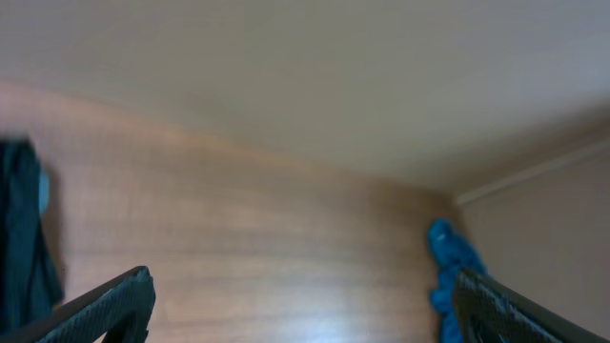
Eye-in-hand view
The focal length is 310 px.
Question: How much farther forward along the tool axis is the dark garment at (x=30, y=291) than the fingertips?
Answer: 15.9 centimetres.

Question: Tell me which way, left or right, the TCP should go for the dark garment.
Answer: Left.

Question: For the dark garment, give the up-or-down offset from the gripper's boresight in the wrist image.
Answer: 17.8 centimetres down.

